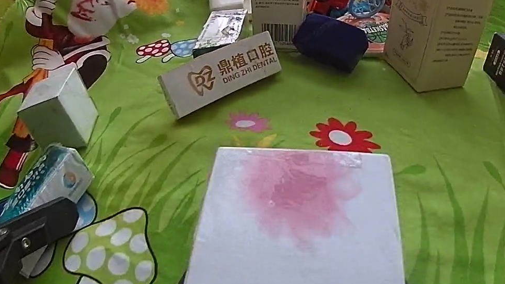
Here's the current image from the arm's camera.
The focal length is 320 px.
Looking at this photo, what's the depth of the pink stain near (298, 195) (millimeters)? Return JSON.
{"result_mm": 104}
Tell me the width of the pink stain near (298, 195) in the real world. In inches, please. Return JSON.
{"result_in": 1.3}
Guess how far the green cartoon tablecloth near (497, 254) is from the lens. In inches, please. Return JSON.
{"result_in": 5.2}
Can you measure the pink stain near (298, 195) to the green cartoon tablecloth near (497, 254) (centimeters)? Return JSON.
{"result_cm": 10.9}
